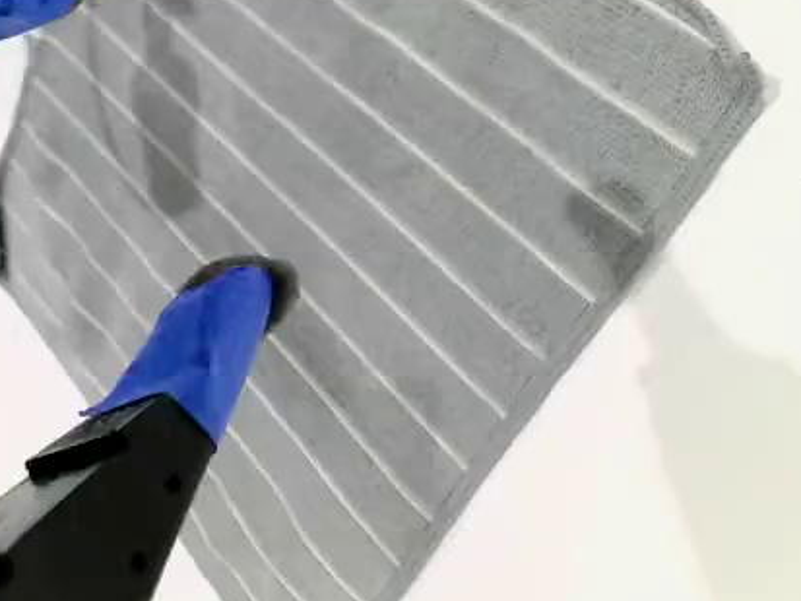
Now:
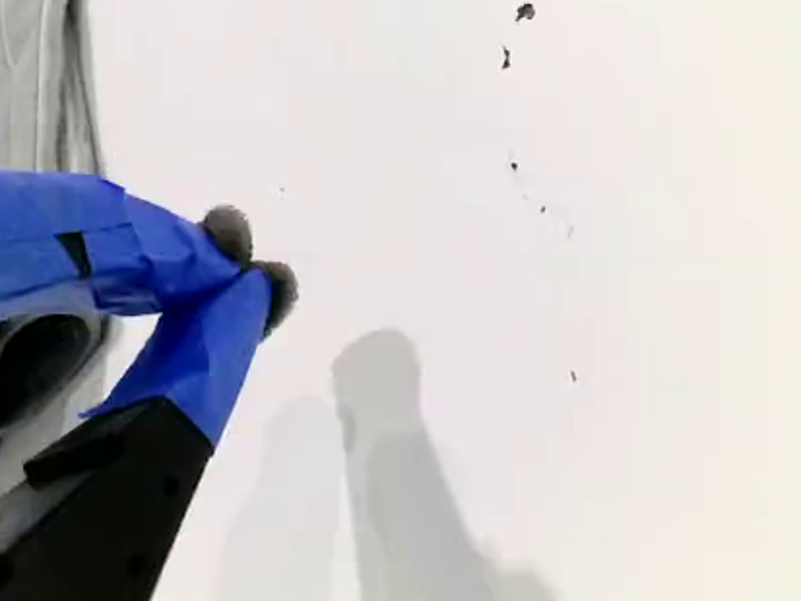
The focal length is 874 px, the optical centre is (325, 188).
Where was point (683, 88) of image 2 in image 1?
out of view
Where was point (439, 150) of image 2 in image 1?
out of view
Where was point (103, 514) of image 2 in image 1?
on the gripper
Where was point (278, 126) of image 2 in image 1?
[780, 131]
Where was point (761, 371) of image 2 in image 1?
out of view
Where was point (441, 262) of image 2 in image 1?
out of view
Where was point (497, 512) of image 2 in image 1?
out of view
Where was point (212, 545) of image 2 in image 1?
out of view
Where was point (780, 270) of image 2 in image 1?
out of view
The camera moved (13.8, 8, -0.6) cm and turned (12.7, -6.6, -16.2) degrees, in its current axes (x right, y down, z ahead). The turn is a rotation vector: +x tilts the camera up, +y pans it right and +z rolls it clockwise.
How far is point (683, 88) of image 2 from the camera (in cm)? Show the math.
Match in image 1: out of view, so can't triangulate
Depth by eye ≈ 12.5 cm
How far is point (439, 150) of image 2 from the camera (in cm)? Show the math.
Match in image 1: out of view, so can't triangulate
Depth by eye ≈ 15.9 cm
